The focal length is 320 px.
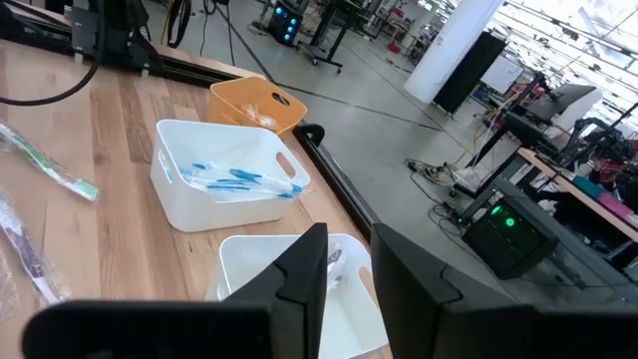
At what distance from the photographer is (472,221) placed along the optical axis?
3031 mm

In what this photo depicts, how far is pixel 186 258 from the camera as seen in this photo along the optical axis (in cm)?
38.0

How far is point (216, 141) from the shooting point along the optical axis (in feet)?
1.628

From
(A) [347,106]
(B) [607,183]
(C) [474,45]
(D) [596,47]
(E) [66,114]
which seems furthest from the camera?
(C) [474,45]

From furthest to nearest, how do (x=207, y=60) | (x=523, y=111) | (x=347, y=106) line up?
(x=347, y=106), (x=523, y=111), (x=207, y=60)

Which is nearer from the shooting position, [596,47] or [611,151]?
[611,151]

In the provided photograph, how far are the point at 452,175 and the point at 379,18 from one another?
359.5cm

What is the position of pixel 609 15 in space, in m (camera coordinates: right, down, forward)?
(3.940, -2.248, 4.375)

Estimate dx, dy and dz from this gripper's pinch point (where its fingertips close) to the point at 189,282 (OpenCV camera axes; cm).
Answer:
(-15.5, 9.5, 24.9)

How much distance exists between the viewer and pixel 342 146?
10.248 feet

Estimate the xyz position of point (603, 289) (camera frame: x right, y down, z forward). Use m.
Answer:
(2.458, 0.940, 2.777)

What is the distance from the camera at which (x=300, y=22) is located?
472.6 cm

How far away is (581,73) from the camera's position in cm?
463.8

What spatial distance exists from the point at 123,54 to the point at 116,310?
72.8cm

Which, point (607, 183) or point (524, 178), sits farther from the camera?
point (524, 178)

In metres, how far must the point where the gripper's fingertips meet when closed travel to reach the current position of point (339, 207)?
0.519

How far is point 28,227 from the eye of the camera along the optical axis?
319mm

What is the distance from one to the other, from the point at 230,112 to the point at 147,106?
155 mm

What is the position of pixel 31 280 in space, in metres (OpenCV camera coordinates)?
(-0.256, 0.088, 0.285)

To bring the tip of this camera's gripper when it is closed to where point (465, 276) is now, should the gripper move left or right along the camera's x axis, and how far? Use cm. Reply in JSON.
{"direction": "right", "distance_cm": 2.1}

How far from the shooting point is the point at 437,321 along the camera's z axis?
2.33 inches

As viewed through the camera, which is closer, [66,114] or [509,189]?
[66,114]

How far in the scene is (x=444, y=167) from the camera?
3.790 meters

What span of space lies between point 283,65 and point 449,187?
8.129 feet

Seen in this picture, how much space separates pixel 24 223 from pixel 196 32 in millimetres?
3589

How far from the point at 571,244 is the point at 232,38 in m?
4.044

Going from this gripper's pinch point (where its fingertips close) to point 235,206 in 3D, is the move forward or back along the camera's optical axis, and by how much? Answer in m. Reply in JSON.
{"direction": "forward", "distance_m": 0.311}
